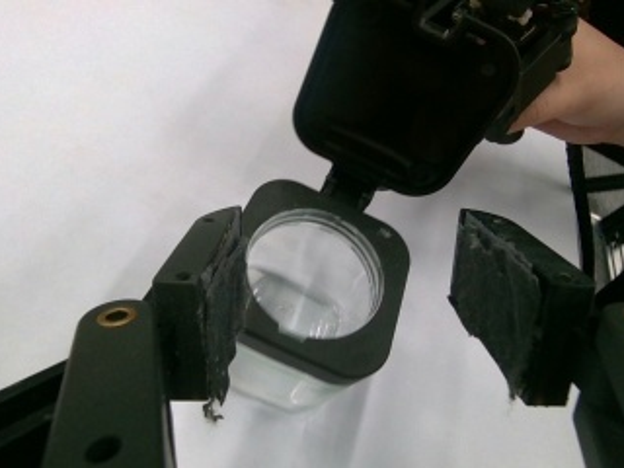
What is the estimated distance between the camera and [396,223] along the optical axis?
0.989 feet

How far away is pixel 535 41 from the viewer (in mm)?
210

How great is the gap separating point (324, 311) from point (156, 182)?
159mm

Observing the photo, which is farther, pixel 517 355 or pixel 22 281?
pixel 22 281

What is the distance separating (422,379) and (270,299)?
133mm

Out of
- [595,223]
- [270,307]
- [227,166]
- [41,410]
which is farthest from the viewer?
[595,223]

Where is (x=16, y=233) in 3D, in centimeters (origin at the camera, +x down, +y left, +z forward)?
(0.0, 15.8, 22.3)

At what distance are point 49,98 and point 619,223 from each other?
1605 millimetres

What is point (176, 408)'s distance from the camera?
0.658 feet

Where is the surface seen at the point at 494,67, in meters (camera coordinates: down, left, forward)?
(-0.059, -0.065, 0.151)

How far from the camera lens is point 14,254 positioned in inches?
8.56

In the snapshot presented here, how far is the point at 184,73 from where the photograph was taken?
0.32 m

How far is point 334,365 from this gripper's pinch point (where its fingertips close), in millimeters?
51

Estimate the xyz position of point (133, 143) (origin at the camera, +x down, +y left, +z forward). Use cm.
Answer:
(-5.9, 11.7, 27.5)

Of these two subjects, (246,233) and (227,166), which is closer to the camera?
(246,233)

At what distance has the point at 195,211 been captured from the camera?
0.857 ft

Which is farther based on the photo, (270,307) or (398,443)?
(398,443)

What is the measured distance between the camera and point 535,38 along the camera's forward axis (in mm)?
210

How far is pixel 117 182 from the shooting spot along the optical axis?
25.7 centimetres

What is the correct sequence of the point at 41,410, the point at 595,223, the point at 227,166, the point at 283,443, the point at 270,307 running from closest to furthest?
the point at 41,410, the point at 270,307, the point at 283,443, the point at 227,166, the point at 595,223

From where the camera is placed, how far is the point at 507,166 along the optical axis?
373 mm

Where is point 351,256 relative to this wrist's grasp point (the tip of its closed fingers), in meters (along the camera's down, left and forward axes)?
(0.002, -0.008, 0.068)

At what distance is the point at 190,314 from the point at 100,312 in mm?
15

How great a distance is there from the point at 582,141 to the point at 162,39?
1.043 feet

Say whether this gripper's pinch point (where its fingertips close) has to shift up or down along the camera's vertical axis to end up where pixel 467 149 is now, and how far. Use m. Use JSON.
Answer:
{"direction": "up", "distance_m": 0.042}

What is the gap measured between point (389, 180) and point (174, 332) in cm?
13.5

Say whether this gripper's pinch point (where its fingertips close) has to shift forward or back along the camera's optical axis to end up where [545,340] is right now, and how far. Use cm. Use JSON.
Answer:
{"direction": "back", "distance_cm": 3.9}
